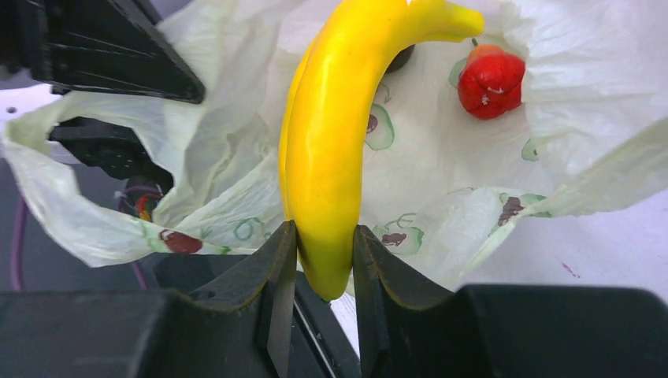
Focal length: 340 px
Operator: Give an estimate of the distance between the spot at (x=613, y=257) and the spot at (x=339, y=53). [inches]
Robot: It's about 11.1 in.
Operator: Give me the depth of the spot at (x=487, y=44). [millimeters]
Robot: I'd say 335 mm.
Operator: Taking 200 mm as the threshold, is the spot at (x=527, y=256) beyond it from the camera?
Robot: Yes
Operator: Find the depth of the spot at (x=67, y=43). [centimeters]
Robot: 17.8 cm or so.
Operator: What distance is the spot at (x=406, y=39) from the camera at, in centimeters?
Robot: Looks like 15.5 cm.
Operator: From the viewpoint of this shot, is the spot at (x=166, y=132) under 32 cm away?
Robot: Yes
